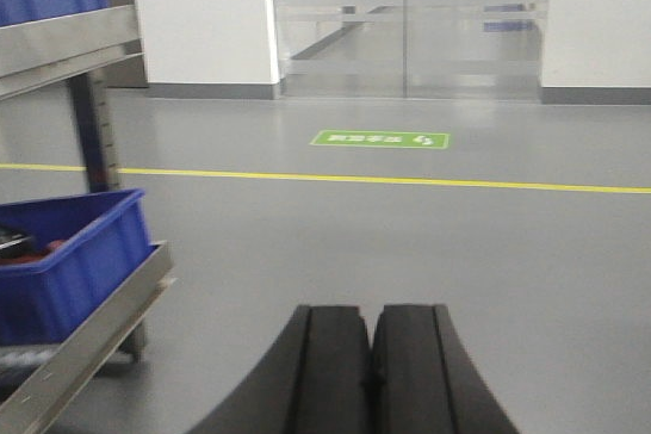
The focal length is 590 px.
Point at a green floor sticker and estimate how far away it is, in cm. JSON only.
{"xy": [382, 137], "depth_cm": 317.0}
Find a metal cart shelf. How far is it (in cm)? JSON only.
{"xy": [87, 327], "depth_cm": 108.3}
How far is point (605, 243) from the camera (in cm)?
202.6
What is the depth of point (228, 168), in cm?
281.3
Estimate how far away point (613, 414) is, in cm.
131.2
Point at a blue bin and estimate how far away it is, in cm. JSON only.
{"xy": [70, 262], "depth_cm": 108.1}
